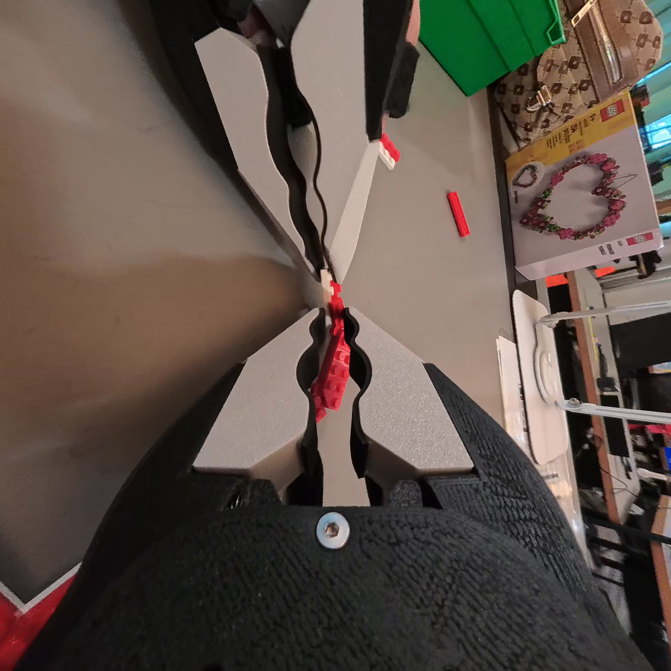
Estimate how far from the lens pixel (590,481) is. (Unit: mm) No need to be exact. Digits only. 1220
Not the pixel distance, the real one: how far is the green bin @ (486,36) from the red-and-white mat @ (21,632)? (Unit: mm) No need to be exact. Digits only. 530
What depth would a depth sensor at the camera report for the lego box @ (581,188)? (Unit: mm) No need to be exact. Digits only. 365
From the camera, how far is the patterned handbag @ (588,54)? (Unit: mm) No need to be exact. Digits only. 408
For this image, determine the depth of the grey table @ (417,276). (Unit: mm) No need to be exact. Digits only. 240
When you look at this photo, can you tell me which of the two, the loose long red plate @ (458,214) or the red-and-white mat @ (21,632), is positioned farther away from the camera that took it? loose long red plate
